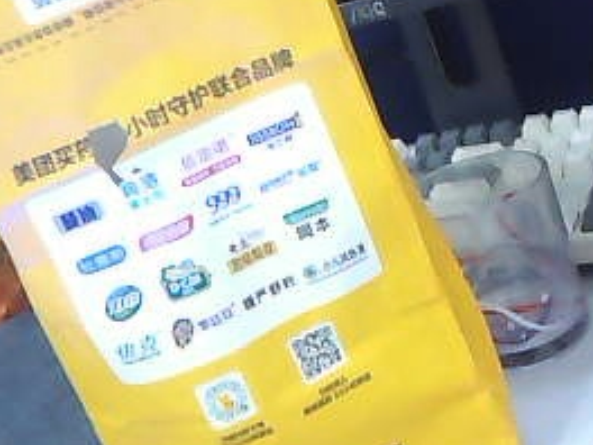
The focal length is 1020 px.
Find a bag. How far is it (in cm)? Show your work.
Position in the image: (147, 100)
Edge pixels: (43, 327), (399, 164)
Apparent size = √((399 − 43)² + (327 − 164)²) = 392 px
Real size ≈ 15.6 cm
Distance = focal length × real size / apparent size = 1020 × 15.6 / 392 = 40.6 cm
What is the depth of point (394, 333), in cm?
41.1
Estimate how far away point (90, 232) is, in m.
0.389
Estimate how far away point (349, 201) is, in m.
0.397
